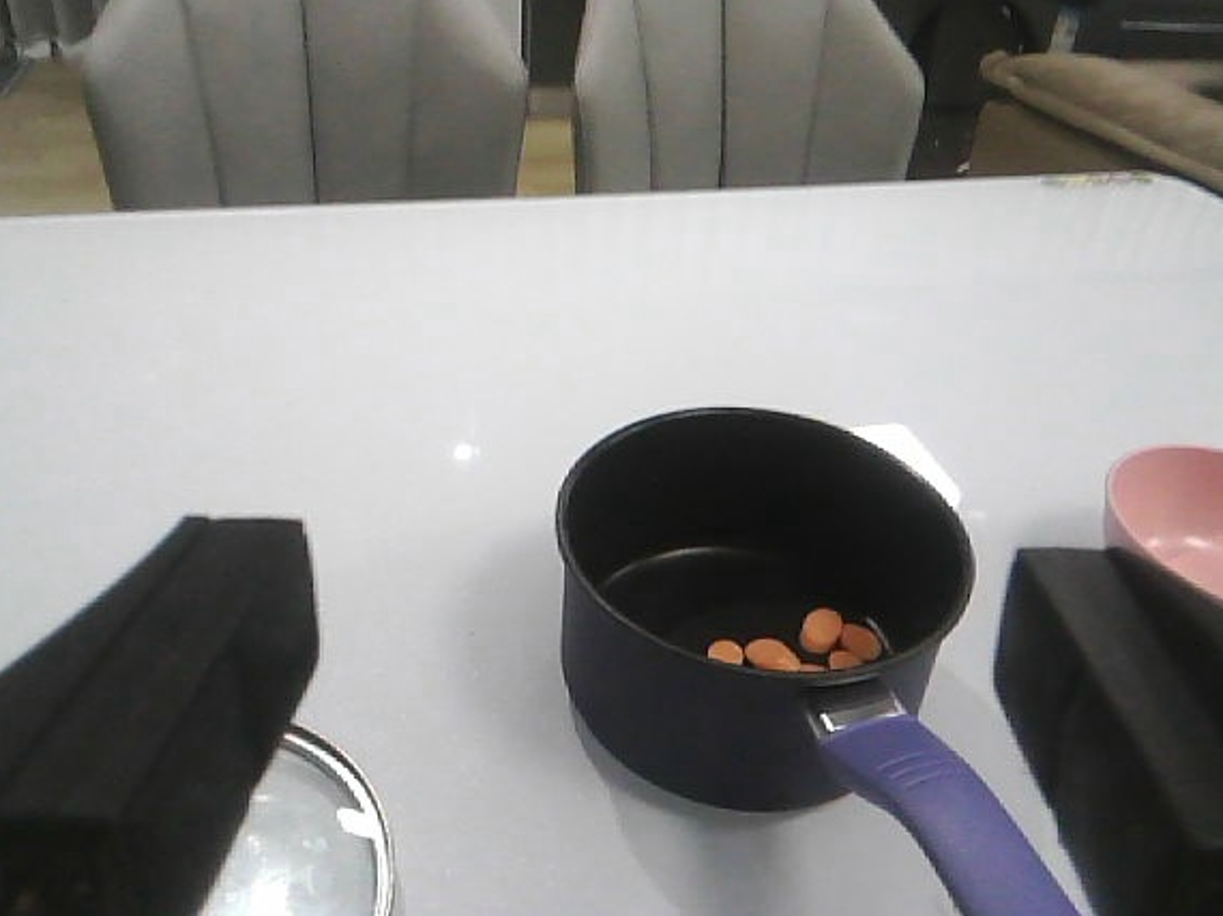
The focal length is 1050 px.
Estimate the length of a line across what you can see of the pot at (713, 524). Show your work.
Physical span ≈ 14.1 cm
Edges: (601, 743), (939, 645)
Apparent span = √((939 - 601)² + (743 - 645)²) = 352 px
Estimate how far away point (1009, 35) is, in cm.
206.0
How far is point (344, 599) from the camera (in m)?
0.49
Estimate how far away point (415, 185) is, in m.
1.31
